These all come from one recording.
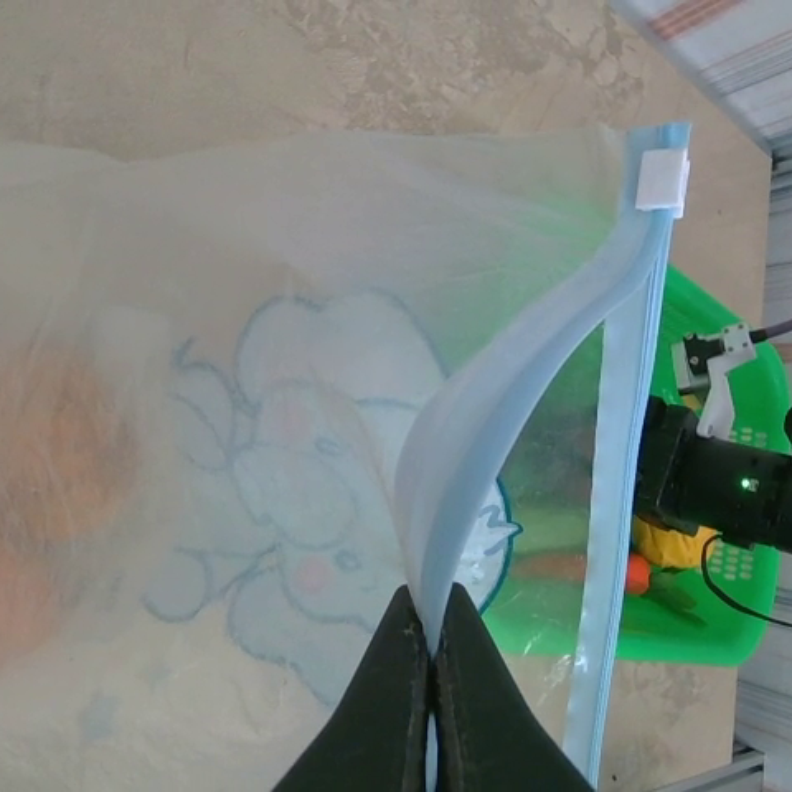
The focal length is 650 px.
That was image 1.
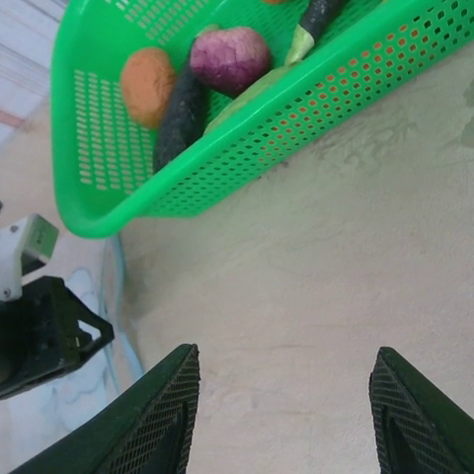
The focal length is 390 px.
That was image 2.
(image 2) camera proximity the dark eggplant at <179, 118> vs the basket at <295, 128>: the basket
